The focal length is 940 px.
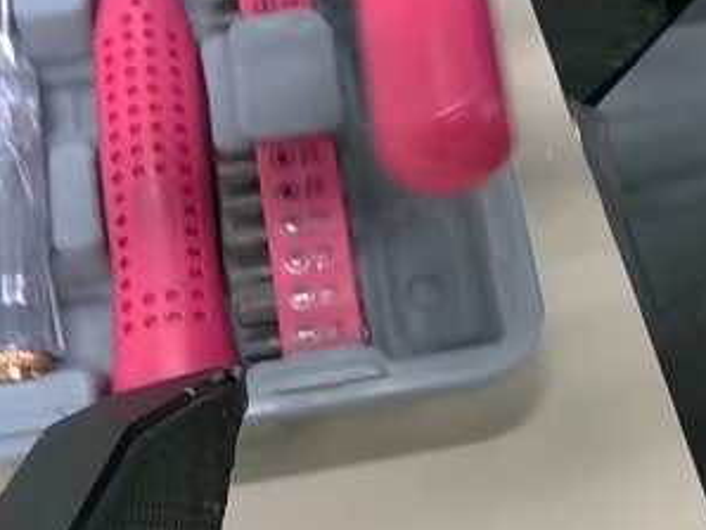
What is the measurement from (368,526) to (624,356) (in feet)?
0.196

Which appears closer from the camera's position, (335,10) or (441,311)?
(441,311)

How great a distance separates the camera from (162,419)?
83 millimetres

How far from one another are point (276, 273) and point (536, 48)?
0.263ft

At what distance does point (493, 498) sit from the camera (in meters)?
0.173

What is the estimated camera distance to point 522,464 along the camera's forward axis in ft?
0.571

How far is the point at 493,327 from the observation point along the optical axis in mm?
176

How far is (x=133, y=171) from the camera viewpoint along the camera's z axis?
7.56 inches

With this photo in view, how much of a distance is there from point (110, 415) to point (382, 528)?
0.329 feet

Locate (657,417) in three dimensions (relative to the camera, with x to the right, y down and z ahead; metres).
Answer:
(0.059, 0.030, 0.175)

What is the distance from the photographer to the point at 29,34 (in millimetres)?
210

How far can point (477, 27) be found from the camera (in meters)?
0.113

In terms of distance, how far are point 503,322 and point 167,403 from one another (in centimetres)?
10.0

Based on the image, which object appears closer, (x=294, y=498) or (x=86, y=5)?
(x=294, y=498)

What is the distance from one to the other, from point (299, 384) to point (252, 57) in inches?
2.82

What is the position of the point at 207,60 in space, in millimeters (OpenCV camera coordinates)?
(-30, -43, 206)

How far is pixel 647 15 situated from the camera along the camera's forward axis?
447 millimetres

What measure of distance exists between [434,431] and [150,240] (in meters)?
0.065

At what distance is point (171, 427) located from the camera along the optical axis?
0.273 ft

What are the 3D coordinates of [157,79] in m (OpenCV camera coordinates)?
(-0.039, -0.038, 0.200)
